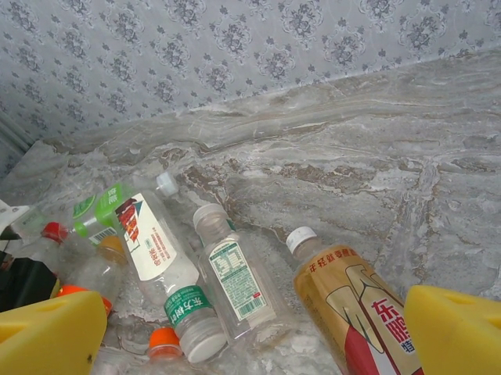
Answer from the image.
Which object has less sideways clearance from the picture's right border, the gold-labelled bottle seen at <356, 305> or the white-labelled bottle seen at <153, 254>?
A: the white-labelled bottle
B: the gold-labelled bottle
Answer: B: the gold-labelled bottle
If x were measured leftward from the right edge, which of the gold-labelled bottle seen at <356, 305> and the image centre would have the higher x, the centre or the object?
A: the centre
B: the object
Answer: A: the centre
